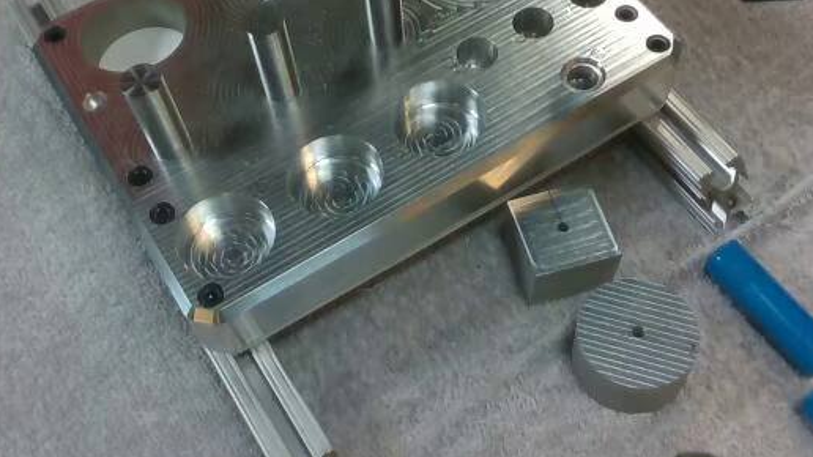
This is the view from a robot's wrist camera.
To help someone find the grey disc at (638, 331), should I tell them to look left of the blue cylinder at (791, 331) in the image?
Answer:
yes
To push the blue cylinder at (791, 331) toward the grey disc at (638, 331), should I put my hand on the left or right side of the blue cylinder at (791, 331), as seen from the camera?
Answer:
right
